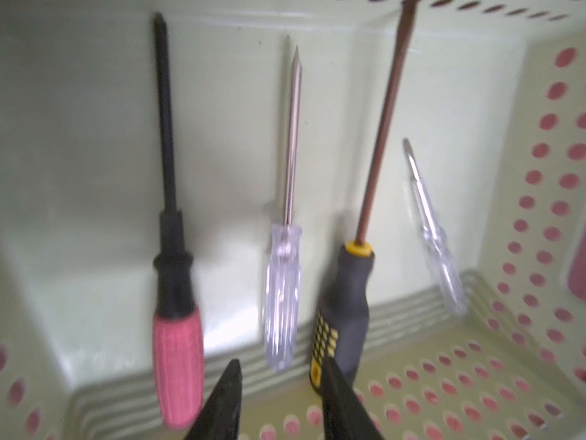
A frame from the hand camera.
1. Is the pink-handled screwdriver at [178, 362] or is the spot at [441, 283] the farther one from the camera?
the spot at [441, 283]
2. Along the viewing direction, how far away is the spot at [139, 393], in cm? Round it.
13 centimeters
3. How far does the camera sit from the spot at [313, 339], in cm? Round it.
16 centimeters
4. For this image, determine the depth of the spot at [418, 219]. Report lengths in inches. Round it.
6 inches
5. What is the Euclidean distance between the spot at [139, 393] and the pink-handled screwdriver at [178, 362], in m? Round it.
0.04 meters
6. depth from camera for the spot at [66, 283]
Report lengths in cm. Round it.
10 centimeters
